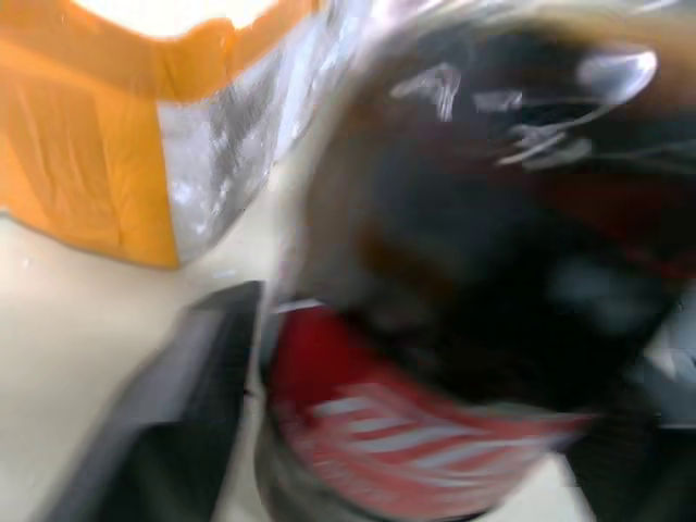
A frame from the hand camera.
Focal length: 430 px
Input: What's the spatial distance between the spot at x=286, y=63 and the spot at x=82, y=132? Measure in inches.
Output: That's roughly 2.9 in.
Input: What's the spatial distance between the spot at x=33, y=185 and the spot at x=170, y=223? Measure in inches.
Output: That's roughly 1.7 in.
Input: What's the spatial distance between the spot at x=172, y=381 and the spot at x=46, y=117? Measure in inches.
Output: That's roughly 3.5 in.
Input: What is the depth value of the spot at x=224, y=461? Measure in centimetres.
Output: Looks like 6.7 cm.
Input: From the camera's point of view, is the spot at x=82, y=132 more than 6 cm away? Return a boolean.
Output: True
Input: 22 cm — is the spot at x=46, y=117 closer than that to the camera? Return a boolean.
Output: True
